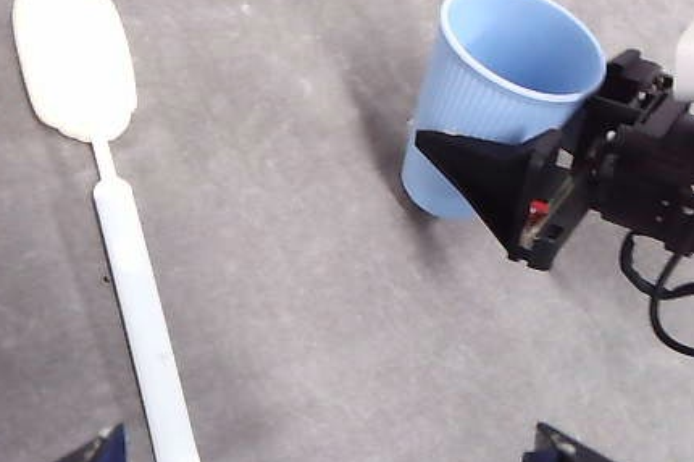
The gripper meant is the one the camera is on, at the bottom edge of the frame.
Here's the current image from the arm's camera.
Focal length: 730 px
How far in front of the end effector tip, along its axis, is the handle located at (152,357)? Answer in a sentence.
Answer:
The forward distance from the fingertips along the approach axis to the handle located at (152,357) is 0.199 metres.
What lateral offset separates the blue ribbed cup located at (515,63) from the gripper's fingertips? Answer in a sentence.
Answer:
Taken left-right from the claw, the blue ribbed cup located at (515,63) is located 0.103 metres right.
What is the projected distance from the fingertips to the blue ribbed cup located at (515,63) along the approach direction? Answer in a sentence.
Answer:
Only counting the approach direction, the blue ribbed cup located at (515,63) is forward of the fingertip plane by 0.311 metres.
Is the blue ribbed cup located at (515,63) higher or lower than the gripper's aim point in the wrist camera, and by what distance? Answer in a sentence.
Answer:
The vertical component of the blue ribbed cup located at (515,63)'s offset from the gripper axis, in the wrist image, is 0.054 metres up.
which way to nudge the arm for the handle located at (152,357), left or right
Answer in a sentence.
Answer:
The lateral correction needed for the handle located at (152,357) is to the left.
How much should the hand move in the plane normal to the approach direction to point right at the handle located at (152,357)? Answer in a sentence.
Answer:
The in-plane displacement from the gripper axis to the handle located at (152,357) amounts to 0.083 metres left and 0.073 metres down.
